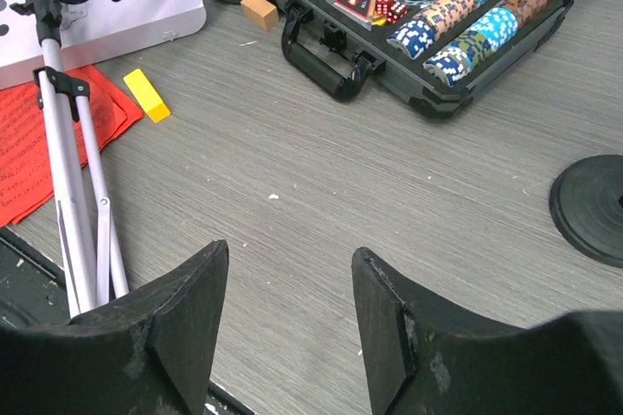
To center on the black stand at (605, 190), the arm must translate right.
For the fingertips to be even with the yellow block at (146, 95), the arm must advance 32.9 centimetres.
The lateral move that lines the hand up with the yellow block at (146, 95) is 18.7 centimetres to the left.
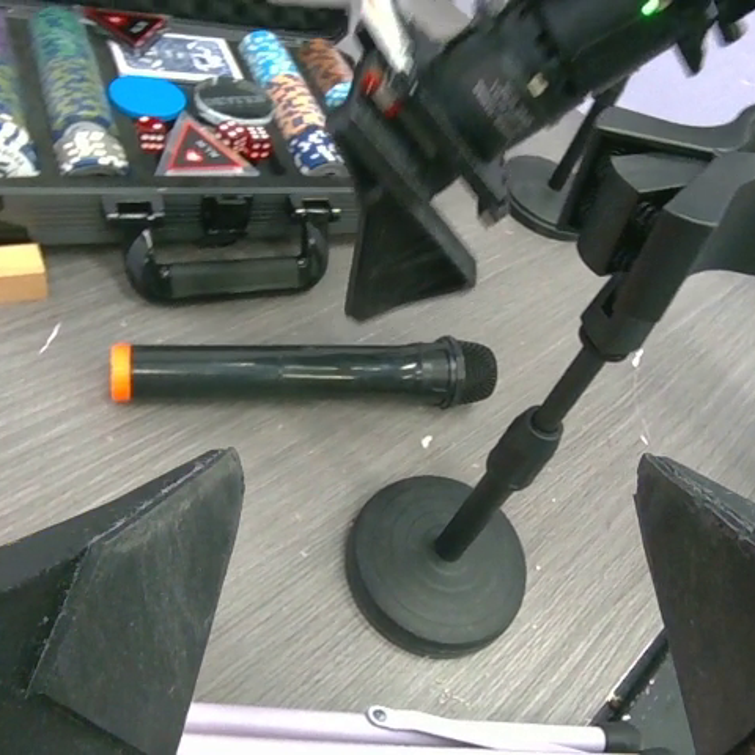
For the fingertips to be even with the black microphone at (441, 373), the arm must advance 20.9 centimetres.
